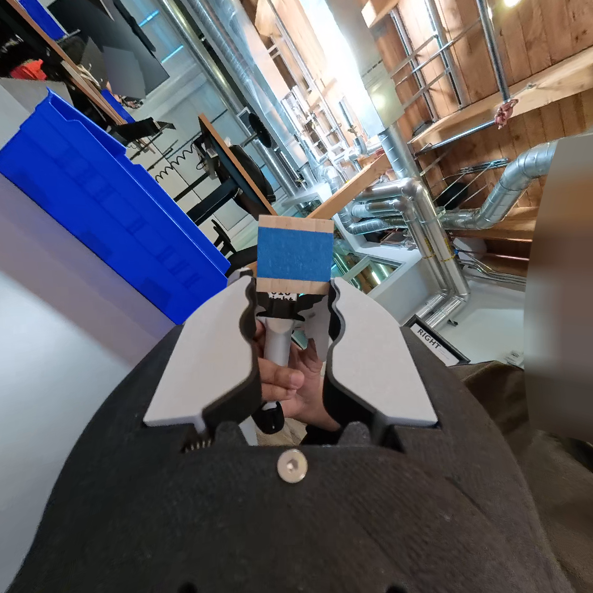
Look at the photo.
Distance of pixel [243, 62] from the lens? No need to be exact. Tell me briefly.
=> 4.3 m.
Which is nearer in depth, pixel [576, 8] or pixel [1, 75]? Answer in a sentence.
=> Pixel [576, 8] is closer to the camera.
Camera distance of pixel [349, 213]? No need to be exact. Tell me briefly.
=> Estimated at 4.3 m.
Which of these is closer to the viewer: pixel [267, 262] or pixel [487, 529]? Tell me briefly.
=> Closer: pixel [487, 529]
Between pixel [576, 8] and pixel [174, 528], how far is it? No need to be exact. Tell me briefly.
=> Just about 3.1 m.
What is the distance between pixel [1, 75] and pixel [349, 213], measured point to point? No need to be exact. Tell me briefly.
=> Around 4.0 m, point to point.
In the actual world, pixel [243, 62] is how far from pixel [487, 529]? No need to be exact. Answer in a sentence.
=> The distance is about 5.9 m.
